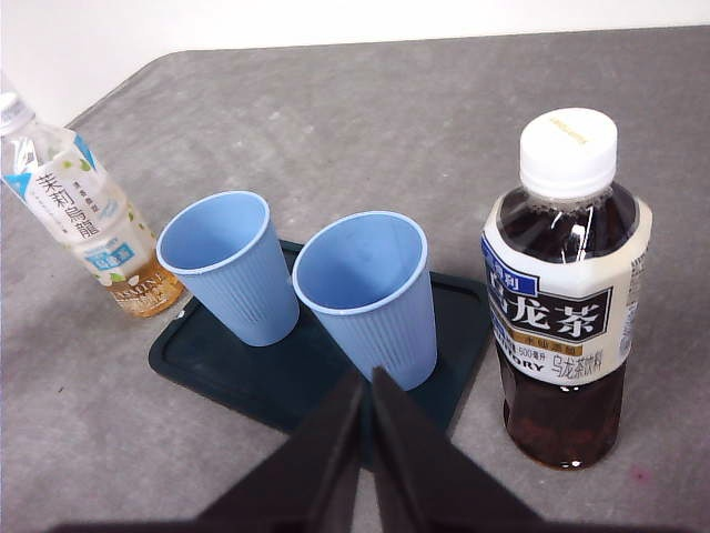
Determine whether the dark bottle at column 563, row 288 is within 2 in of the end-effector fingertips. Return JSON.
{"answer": false}
